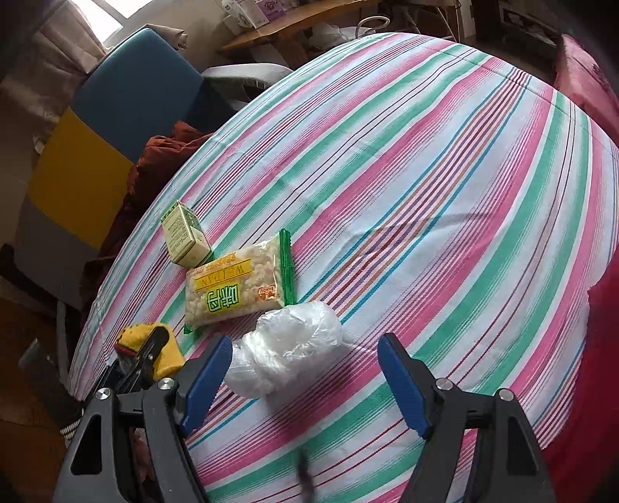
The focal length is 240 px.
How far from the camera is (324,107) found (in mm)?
228

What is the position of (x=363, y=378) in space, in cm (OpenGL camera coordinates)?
(3.7, -6.7, -13.3)

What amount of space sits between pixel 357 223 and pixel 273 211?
0.254ft

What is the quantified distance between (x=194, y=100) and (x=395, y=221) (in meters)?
0.819

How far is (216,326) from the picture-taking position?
7.54 inches

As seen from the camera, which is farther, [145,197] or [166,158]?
[145,197]

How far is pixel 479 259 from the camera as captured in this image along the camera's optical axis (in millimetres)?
125

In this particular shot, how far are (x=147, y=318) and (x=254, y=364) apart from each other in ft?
0.632

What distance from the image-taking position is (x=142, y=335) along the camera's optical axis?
175 millimetres

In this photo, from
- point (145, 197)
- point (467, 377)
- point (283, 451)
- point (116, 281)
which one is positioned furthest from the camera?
point (145, 197)

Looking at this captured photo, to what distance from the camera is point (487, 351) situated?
10.5 centimetres

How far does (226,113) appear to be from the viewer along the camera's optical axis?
69.0 centimetres

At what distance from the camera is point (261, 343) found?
0.130 metres

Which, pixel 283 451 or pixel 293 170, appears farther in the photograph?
pixel 293 170

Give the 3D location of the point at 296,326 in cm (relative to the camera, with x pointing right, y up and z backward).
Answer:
(-0.4, -3.1, -12.9)

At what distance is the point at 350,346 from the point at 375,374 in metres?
0.025

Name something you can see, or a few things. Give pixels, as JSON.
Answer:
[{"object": "crumpled clear plastic bag", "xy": [286, 354]}]

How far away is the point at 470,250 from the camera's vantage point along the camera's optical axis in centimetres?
12.9
